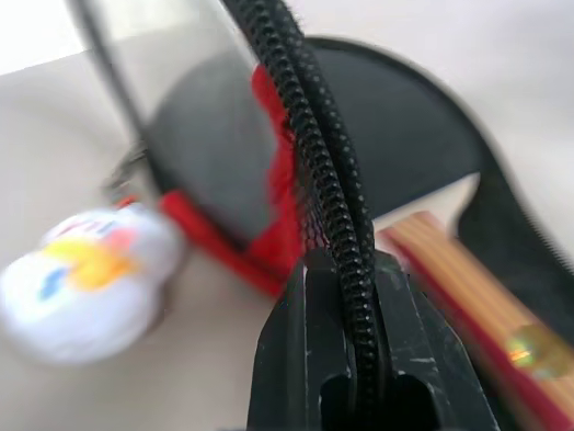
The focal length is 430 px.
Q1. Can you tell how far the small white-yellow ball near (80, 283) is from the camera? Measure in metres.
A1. approximately 0.162 m

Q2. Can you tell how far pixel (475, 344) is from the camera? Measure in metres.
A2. approximately 0.156 m

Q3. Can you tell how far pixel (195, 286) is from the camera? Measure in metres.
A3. approximately 0.199 m

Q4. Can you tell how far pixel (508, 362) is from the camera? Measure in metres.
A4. approximately 0.147 m

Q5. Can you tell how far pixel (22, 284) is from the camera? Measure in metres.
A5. approximately 0.159 m

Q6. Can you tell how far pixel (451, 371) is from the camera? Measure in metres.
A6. approximately 0.059 m

